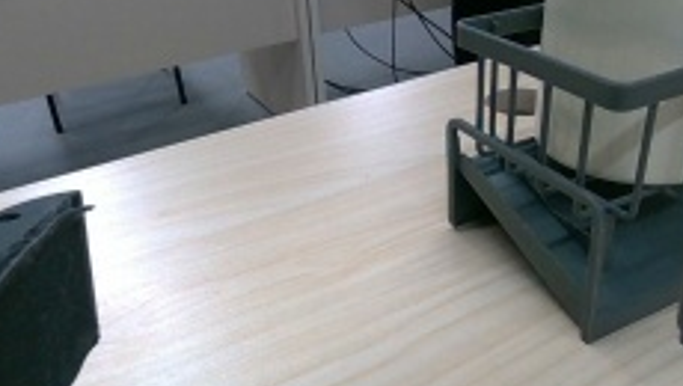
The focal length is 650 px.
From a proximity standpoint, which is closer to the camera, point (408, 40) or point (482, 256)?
point (482, 256)

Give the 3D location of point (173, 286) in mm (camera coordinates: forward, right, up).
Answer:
(295, -77, -43)

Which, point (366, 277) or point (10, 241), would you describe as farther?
point (366, 277)

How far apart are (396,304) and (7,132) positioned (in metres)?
2.135

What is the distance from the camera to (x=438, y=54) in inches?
82.49

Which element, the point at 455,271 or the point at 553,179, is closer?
the point at 553,179

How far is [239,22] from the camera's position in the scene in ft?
5.189

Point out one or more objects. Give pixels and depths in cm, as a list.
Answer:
- basket [601, 241]: 22.8 cm

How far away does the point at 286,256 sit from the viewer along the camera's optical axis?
0.309 m

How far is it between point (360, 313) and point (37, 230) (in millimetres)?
201

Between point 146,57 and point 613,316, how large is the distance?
1.441m

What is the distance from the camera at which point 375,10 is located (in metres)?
1.751

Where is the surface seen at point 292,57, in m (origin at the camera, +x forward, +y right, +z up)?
(1.751, -0.135, 0.371)

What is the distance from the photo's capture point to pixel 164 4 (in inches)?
58.16

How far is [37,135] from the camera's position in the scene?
2044 mm

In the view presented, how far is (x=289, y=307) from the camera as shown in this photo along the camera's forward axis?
10.89 inches

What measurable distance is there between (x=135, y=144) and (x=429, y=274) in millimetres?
1786

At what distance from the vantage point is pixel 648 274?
251 mm
